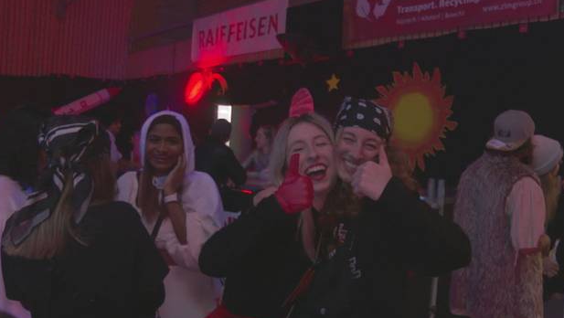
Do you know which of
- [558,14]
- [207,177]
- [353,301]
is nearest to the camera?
[353,301]

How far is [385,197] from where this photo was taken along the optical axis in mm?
1575

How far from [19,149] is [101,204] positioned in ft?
2.49

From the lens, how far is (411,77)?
19.6ft

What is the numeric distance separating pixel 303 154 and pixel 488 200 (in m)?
2.21

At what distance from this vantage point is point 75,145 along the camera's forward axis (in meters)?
2.03

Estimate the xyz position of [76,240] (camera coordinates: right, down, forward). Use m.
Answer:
(-0.69, 0.28, 1.93)

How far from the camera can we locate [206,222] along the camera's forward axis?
9.45 ft

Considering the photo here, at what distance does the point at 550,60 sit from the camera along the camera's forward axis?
4901 mm

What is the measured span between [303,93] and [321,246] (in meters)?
0.59

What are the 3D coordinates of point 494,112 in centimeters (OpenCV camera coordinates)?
(199, -43, 527)

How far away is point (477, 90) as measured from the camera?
5393 mm

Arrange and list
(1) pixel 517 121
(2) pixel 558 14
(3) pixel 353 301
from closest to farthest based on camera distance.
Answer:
(3) pixel 353 301 → (1) pixel 517 121 → (2) pixel 558 14

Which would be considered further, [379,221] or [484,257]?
[484,257]

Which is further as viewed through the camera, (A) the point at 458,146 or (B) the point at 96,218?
(A) the point at 458,146

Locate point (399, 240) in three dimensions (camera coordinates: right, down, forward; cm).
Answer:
(34, 23, 163)

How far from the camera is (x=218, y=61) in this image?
911 centimetres

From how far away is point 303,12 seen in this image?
7.41 meters

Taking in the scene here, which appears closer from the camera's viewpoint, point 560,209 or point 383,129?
point 383,129

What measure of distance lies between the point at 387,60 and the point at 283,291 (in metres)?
4.80

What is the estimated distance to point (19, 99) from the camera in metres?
10.5

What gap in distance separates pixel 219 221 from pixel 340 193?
1.37 meters

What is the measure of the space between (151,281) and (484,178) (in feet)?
8.22
